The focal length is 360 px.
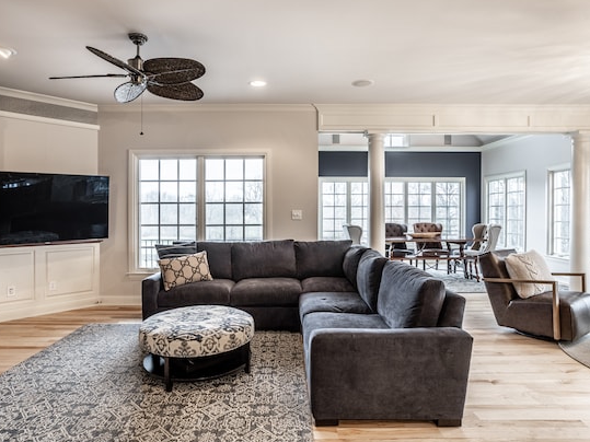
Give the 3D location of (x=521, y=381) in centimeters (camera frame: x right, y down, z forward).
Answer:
(166, 118, 275)

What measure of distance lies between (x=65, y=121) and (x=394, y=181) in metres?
6.94

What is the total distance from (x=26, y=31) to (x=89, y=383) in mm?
2781

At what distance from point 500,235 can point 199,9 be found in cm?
815

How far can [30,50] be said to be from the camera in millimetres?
3163

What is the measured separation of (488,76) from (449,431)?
11.4 ft

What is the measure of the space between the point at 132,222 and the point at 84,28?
2671 millimetres

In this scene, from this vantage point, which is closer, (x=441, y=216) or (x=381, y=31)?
(x=381, y=31)

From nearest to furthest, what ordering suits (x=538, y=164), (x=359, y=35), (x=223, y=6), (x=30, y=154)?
1. (x=223, y=6)
2. (x=359, y=35)
3. (x=30, y=154)
4. (x=538, y=164)

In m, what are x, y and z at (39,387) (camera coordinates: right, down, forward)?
(-1.80, 1.18, 2.51)

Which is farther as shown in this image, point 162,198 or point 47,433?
point 162,198

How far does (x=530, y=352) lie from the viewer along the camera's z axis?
330 centimetres

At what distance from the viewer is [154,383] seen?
8.49 ft

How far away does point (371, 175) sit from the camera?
5.07m

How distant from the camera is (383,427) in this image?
7.00ft

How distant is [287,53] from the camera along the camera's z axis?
10.8ft

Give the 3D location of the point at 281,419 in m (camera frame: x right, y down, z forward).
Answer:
(-0.08, 1.19, 2.18)

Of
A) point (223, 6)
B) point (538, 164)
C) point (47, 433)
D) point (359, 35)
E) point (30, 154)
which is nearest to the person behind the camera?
point (47, 433)

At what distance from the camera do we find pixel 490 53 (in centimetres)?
333

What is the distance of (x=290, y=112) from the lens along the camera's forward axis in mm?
4970

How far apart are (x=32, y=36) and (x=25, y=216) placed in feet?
6.95

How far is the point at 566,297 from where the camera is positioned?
3.63 metres

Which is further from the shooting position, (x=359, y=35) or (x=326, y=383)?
(x=359, y=35)
